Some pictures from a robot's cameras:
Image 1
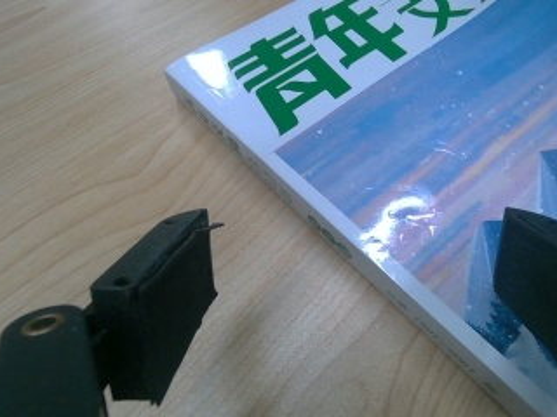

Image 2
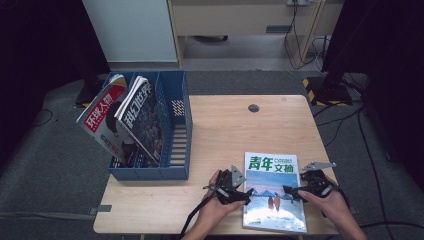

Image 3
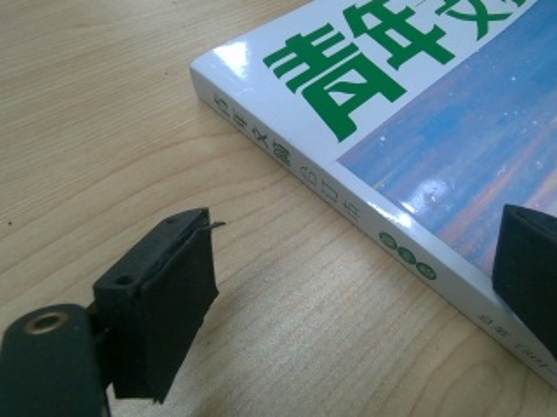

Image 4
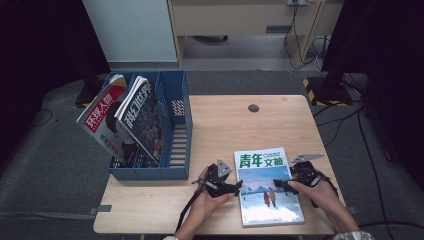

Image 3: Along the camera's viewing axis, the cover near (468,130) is 0.12 metres out.
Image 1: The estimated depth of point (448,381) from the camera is 0.11 metres.
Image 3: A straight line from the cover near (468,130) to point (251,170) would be 0.08 metres long.
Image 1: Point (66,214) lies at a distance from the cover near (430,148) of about 0.14 metres.
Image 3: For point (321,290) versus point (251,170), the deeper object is point (251,170).
